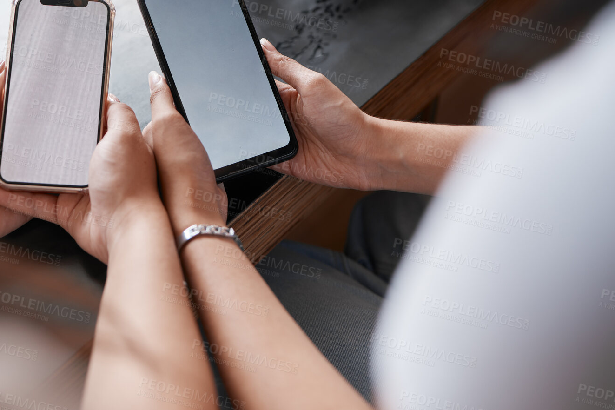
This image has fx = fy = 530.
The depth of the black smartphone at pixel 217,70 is 17.5 inches.
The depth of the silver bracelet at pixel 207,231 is 14.5 inches.
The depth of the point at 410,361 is 15.8 inches.
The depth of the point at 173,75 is 17.3 inches.
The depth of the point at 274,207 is 16.8 inches.
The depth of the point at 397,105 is 19.5 inches.
